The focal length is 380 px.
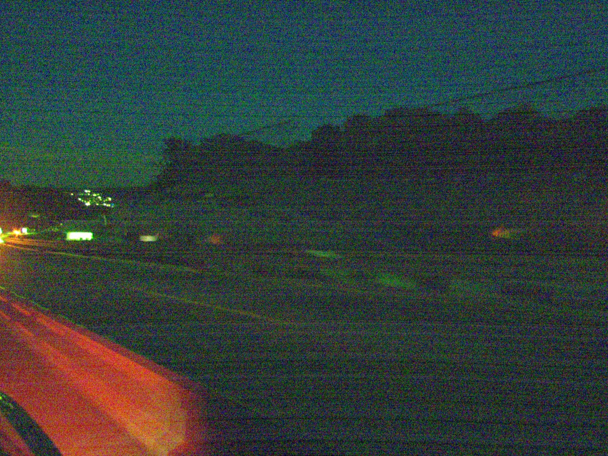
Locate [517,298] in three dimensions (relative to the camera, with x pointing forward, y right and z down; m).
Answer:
(7.40, 4.27, 1.38)

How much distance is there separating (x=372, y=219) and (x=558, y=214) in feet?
104

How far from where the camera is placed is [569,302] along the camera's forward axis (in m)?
6.79

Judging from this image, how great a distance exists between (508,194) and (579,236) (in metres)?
21.3

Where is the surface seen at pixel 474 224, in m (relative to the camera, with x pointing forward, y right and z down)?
(59.60, 27.40, -0.55)

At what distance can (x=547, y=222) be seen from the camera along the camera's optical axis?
54046 millimetres

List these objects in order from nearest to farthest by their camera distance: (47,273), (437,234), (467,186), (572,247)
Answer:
(47,273)
(572,247)
(437,234)
(467,186)

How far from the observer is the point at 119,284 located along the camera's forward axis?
37.2 ft

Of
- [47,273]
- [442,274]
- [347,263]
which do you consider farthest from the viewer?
[47,273]

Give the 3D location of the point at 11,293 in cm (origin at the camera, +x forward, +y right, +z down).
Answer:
(989, -736, 161)

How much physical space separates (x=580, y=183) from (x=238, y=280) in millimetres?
69621

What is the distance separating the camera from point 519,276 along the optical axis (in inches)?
283

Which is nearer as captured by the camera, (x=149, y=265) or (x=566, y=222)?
(x=149, y=265)

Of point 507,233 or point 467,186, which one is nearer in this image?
point 507,233

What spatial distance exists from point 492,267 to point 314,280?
16.1 feet

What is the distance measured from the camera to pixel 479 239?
55.8 meters

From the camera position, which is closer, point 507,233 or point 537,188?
point 507,233

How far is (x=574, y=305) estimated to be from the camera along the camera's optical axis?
649cm

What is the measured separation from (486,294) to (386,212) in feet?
228

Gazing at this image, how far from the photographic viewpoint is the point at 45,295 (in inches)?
372

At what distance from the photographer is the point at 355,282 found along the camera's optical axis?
10.2 m

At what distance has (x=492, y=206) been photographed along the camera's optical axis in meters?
63.4

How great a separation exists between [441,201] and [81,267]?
7074 cm
